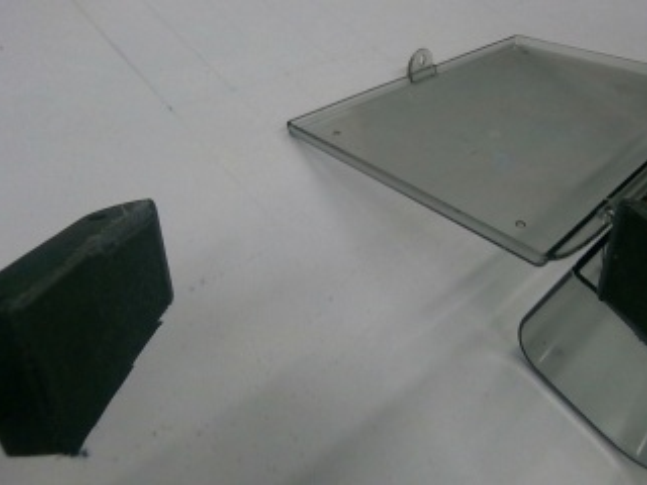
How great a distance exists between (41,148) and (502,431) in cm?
18.8

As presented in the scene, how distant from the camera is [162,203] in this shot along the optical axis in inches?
6.45

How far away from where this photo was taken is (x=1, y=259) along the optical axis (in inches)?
5.63

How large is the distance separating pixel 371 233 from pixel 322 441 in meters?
0.077

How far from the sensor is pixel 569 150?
0.709 feet

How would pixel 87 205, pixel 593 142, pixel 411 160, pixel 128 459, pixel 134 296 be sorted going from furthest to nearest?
pixel 593 142 → pixel 411 160 → pixel 87 205 → pixel 128 459 → pixel 134 296

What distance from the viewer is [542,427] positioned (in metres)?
0.130

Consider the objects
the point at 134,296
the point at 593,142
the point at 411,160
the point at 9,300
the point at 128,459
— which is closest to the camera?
the point at 9,300

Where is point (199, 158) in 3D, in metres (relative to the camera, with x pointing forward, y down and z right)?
(0.179, -0.033, -0.049)

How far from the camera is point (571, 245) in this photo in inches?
4.41

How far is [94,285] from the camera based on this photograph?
0.066 meters

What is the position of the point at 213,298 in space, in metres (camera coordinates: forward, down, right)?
(0.144, 0.018, -0.035)

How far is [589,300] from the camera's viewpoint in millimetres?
161

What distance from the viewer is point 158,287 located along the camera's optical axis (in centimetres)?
8.1

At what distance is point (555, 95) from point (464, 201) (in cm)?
11.9

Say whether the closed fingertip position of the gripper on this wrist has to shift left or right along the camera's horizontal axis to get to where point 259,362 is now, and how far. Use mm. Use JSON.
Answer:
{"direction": "left", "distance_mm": 33}

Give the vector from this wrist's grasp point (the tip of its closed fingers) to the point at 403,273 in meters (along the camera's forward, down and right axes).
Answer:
(0.052, 0.016, 0.015)

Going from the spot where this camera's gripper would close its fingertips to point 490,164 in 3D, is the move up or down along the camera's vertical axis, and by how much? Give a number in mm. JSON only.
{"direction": "up", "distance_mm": 32}

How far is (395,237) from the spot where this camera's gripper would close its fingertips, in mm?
62

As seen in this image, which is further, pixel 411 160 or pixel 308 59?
pixel 308 59

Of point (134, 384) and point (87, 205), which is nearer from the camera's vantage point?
point (134, 384)

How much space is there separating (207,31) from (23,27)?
0.264 feet

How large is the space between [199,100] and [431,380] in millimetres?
153

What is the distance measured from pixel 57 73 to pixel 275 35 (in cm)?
10.6

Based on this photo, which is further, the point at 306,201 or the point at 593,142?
the point at 593,142

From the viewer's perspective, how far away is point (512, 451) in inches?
4.93

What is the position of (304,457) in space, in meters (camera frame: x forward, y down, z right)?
(0.119, 0.058, -0.005)
